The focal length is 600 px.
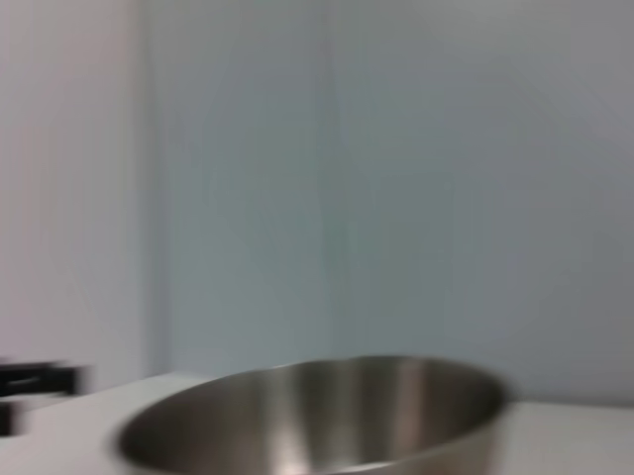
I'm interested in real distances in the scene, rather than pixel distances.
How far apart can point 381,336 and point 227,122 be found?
366 millimetres

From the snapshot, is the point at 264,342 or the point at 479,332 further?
the point at 264,342

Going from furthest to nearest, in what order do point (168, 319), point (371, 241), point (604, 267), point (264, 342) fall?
1. point (168, 319)
2. point (264, 342)
3. point (371, 241)
4. point (604, 267)

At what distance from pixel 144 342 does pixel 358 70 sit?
54.9cm

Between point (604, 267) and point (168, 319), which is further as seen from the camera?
point (168, 319)

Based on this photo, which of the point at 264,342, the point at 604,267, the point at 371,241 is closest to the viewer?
the point at 604,267

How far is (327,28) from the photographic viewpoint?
0.72 metres

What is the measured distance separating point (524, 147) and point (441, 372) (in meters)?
0.29

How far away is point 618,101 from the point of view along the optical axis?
54.0 centimetres

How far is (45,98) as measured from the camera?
0.88m

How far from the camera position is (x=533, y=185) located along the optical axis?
1.939 ft

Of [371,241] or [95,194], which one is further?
[95,194]

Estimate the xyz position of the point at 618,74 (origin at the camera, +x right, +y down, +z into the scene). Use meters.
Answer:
(0.262, -0.146, 0.538)

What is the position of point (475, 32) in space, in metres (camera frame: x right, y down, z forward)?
(0.154, -0.209, 0.611)

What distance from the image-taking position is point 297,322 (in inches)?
30.32

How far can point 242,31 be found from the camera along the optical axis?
0.81 meters

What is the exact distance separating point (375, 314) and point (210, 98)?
1.281 feet

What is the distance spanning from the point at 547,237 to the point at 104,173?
67.8 centimetres

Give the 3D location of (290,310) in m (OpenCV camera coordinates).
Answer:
(-0.043, 0.093, 0.776)

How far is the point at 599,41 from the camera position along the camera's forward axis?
0.54 meters

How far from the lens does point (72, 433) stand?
2.287 feet

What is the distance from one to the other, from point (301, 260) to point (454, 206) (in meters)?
0.22

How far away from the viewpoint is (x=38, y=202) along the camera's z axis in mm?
865
